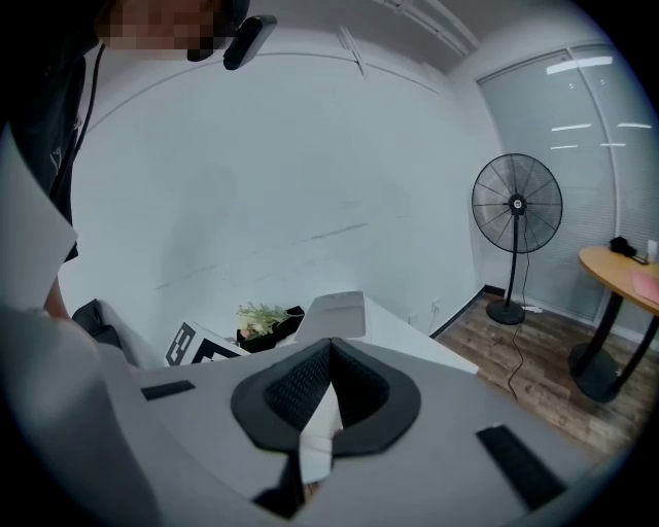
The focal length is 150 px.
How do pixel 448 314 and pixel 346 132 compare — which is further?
pixel 448 314

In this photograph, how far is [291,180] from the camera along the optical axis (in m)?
0.60

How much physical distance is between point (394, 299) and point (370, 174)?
720mm

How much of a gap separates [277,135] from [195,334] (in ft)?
2.51

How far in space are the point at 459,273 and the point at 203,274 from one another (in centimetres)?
176.9

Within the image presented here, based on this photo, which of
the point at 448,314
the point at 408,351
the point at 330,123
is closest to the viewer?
the point at 408,351

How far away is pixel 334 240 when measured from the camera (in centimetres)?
70.8

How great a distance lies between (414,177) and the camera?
2.687 ft

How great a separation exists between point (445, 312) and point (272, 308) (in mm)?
1370

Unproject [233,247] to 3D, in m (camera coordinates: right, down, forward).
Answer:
(-0.397, -0.060, 0.568)

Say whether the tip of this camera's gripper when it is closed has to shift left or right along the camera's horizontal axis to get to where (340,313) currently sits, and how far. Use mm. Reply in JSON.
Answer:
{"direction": "right", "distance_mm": 36}

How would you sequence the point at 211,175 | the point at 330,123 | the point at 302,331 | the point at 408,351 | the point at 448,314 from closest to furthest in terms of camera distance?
the point at 408,351, the point at 302,331, the point at 211,175, the point at 330,123, the point at 448,314

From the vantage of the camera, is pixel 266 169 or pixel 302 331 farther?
pixel 266 169

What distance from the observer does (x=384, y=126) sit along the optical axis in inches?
27.67

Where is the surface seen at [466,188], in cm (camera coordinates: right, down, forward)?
(121.4, -65.8, 104.7)

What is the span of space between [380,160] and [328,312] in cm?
79.9

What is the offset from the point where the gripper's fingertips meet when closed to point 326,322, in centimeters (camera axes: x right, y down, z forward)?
(-0.5, 12.7, 33.8)

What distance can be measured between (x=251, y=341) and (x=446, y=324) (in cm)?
157.1

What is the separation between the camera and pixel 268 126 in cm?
52.5

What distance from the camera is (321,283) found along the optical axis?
2.355 feet

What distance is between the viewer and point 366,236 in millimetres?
761

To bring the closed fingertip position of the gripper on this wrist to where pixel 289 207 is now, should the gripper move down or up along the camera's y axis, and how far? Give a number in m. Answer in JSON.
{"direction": "up", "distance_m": 0.285}

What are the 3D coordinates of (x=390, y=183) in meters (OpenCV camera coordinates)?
(0.327, -0.432, 0.768)

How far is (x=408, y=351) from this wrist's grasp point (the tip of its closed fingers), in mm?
378

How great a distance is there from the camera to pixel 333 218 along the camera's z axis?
0.69 m

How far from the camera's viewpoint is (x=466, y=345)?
97.7cm

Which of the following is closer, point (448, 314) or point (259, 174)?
point (259, 174)
